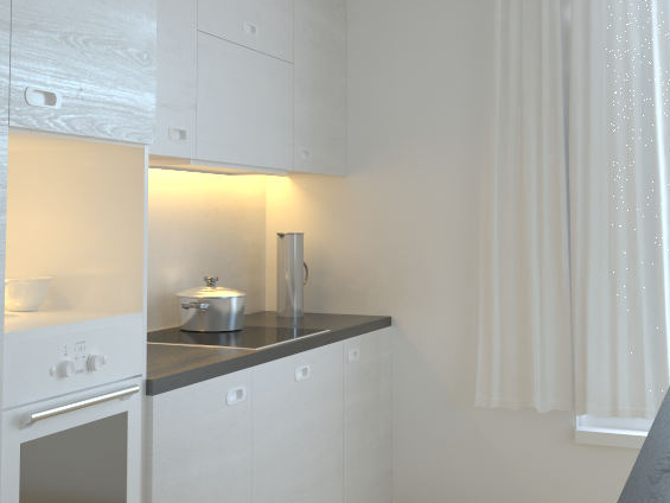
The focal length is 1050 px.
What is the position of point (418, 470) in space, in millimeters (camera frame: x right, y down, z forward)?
(341, 908, 4546)

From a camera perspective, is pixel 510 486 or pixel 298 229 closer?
pixel 510 486

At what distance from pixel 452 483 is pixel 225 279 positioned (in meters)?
1.26

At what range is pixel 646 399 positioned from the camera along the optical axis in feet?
13.4

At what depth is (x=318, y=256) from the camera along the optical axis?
468cm

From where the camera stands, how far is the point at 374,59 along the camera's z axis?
4562 millimetres

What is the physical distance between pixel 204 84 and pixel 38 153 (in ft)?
2.42

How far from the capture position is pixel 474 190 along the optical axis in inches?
174

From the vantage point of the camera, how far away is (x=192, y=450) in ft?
9.53

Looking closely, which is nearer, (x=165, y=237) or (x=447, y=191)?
(x=165, y=237)

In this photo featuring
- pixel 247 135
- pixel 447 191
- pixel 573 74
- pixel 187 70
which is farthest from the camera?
pixel 447 191

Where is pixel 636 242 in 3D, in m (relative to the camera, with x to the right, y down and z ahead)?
(1.14, -0.04, 4.11)

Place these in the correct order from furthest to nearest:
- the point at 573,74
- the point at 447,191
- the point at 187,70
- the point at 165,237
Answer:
1. the point at 447,191
2. the point at 573,74
3. the point at 165,237
4. the point at 187,70

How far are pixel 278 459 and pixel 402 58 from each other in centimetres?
190

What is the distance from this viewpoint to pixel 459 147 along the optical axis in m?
4.44

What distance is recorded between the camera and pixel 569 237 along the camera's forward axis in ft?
13.9

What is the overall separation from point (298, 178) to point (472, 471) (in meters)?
1.44

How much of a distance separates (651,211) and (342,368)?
4.37 feet

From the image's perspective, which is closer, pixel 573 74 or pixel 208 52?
pixel 208 52

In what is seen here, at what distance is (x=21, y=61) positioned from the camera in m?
2.15

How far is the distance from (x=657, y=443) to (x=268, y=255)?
2899 mm

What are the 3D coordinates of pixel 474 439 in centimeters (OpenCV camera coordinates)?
(57, 76, 446)

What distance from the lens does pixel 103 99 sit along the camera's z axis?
2.45 m
